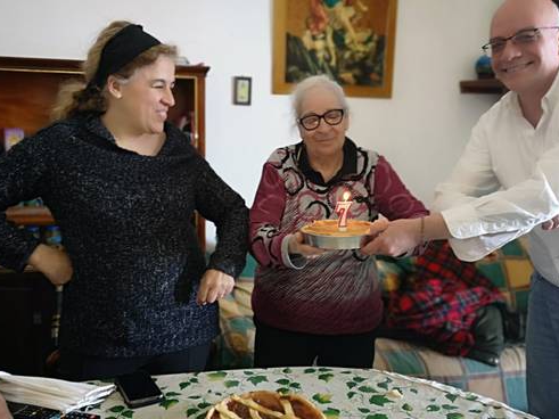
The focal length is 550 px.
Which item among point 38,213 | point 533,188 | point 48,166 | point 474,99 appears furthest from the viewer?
point 474,99

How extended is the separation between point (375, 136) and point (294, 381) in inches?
98.4

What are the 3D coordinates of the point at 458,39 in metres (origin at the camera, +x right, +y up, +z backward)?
(1.15, 1.09, -3.51)

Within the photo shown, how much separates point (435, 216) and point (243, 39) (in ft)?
7.35

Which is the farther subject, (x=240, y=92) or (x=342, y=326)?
(x=240, y=92)

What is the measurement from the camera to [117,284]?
1.38 meters

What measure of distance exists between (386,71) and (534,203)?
242 cm

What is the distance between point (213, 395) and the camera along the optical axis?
3.89ft

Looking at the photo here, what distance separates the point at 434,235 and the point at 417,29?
8.30 ft

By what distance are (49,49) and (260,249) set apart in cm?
214

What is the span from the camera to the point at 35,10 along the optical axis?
2.93 meters

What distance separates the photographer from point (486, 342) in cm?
251

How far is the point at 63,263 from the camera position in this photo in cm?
144

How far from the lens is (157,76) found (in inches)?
57.2

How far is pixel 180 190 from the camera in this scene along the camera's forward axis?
58.0 inches

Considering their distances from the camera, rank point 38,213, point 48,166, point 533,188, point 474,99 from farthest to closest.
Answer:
point 474,99
point 38,213
point 48,166
point 533,188

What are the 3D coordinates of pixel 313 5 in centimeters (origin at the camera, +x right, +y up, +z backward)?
(20, 121, -326)

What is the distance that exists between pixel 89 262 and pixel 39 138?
34cm

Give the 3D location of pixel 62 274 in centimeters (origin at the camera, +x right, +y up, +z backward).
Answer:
(-56, -17, -143)

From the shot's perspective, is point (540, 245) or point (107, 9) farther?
point (107, 9)

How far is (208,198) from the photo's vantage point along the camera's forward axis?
1551mm

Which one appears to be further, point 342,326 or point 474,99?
point 474,99

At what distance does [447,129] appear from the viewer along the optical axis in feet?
11.8
